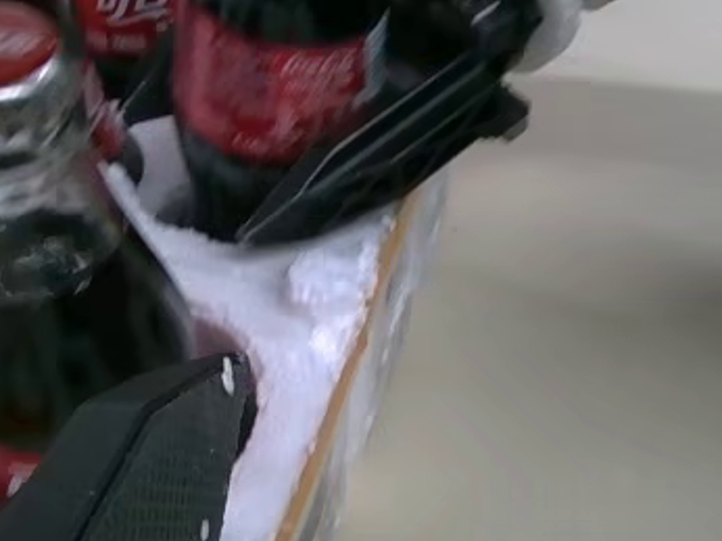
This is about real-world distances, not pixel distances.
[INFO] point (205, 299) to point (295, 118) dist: 4.9 centimeters
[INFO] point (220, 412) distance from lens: 9.4 centimeters
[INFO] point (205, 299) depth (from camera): 20.4 centimeters
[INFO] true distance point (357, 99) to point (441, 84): 2.1 centimeters
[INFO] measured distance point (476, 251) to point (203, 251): 15.4 centimeters
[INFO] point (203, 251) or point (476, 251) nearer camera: point (203, 251)
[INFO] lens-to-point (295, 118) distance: 20.0 centimeters
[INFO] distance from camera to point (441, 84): 20.4 centimeters
